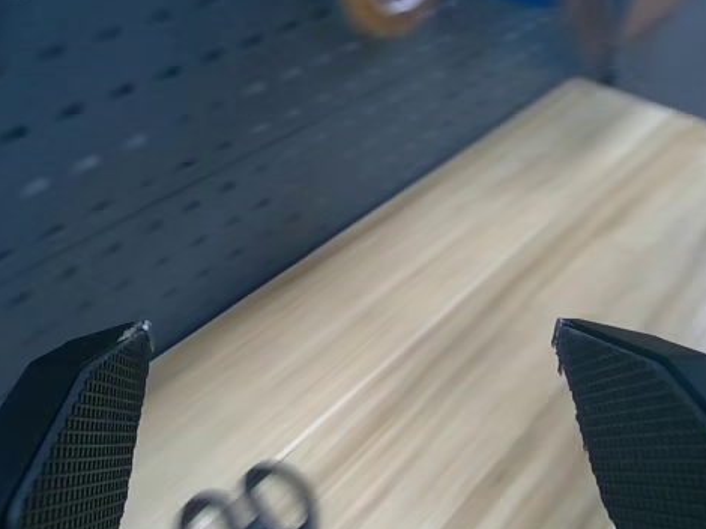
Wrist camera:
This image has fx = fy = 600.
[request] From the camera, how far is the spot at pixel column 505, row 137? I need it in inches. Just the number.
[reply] 21.3
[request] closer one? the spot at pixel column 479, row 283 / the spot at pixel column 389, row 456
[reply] spot at pixel column 389, row 456
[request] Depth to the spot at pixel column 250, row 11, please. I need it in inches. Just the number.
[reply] 10.4
